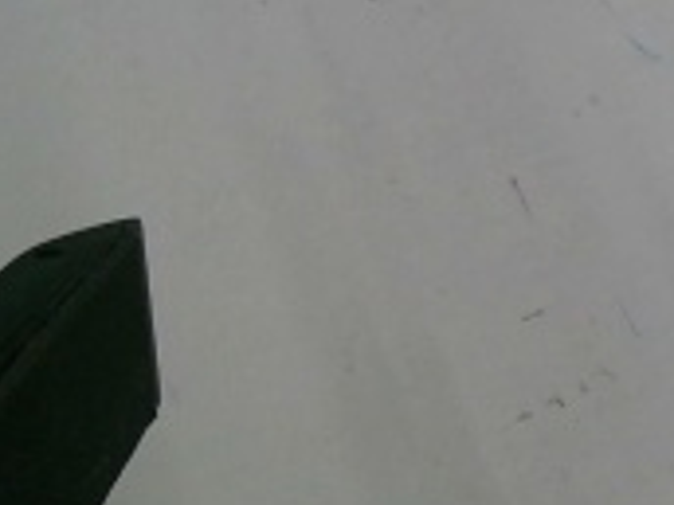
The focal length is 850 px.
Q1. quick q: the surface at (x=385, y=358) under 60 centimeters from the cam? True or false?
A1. true

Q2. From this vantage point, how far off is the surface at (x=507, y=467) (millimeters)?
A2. 250 millimeters

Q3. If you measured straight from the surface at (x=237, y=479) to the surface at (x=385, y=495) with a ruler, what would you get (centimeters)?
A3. 4.3 centimeters

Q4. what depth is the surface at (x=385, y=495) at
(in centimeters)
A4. 25.0 centimeters

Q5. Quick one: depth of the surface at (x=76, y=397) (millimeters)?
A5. 82 millimeters

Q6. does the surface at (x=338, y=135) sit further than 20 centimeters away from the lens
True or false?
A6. true

